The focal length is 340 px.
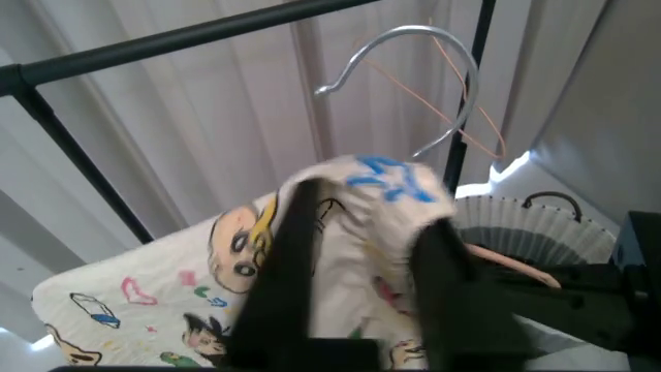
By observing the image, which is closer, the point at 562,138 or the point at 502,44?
the point at 502,44

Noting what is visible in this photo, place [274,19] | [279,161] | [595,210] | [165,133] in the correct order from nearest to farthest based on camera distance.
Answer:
[274,19], [165,133], [279,161], [595,210]

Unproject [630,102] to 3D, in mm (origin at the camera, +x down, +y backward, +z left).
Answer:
(-331, -1282, -1164)

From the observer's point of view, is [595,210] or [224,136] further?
[595,210]

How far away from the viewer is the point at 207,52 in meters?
0.81

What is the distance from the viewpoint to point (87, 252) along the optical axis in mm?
1098

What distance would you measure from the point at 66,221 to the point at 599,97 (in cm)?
199.1

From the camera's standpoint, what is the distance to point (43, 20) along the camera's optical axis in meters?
0.69

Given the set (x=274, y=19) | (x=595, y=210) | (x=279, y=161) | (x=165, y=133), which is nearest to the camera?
(x=274, y=19)

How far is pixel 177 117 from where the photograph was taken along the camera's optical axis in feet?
2.98

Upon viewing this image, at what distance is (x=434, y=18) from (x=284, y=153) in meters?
0.59

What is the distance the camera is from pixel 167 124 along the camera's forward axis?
36.22 inches

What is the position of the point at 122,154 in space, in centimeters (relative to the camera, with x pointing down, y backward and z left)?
(-9.7, -94.5, 57.7)

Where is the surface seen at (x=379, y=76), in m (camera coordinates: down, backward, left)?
(-0.335, -1.008, -0.157)

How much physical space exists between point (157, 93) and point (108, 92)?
10.9 cm

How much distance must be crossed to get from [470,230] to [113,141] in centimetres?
113.5

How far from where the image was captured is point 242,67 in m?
0.87

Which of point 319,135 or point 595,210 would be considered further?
point 595,210

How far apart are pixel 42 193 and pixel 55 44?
1.401 ft

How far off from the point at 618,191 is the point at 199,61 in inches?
66.13

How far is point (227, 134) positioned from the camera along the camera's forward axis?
0.98 metres

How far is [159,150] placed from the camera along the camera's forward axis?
96.3 cm

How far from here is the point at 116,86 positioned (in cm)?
81.5
